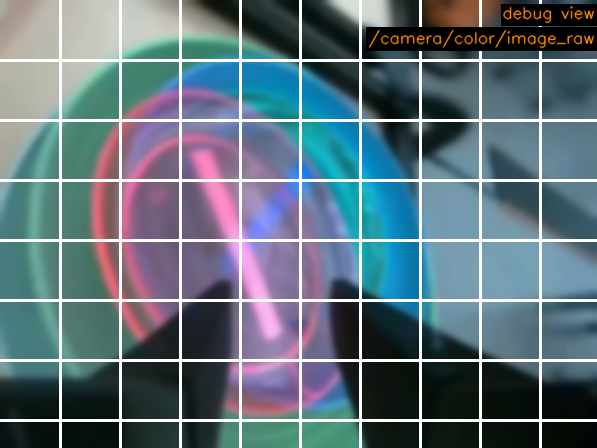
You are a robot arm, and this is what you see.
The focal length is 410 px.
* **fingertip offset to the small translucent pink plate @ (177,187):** 3.9 cm to the left, 0.9 cm up, 8.1 cm forward
